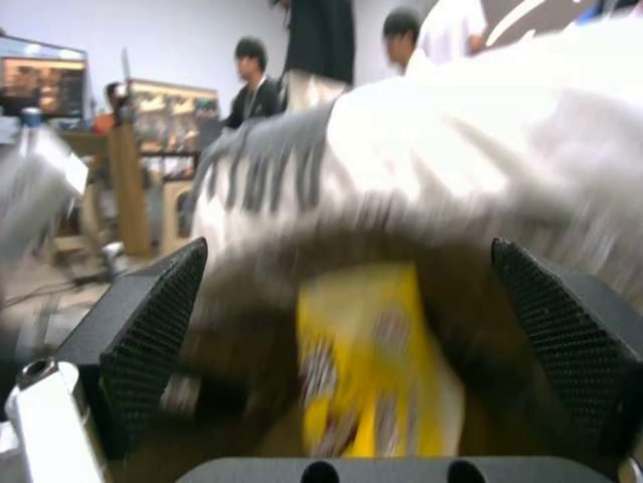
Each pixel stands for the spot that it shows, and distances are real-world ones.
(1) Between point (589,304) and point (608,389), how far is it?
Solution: 1.5 centimetres.
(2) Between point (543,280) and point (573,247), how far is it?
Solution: 9.7 centimetres.
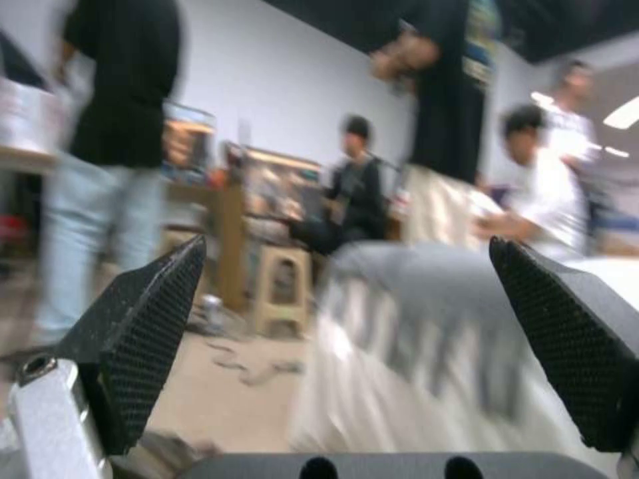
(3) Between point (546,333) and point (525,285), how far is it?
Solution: 1.3 centimetres.
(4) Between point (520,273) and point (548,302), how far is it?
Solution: 1.4 centimetres.
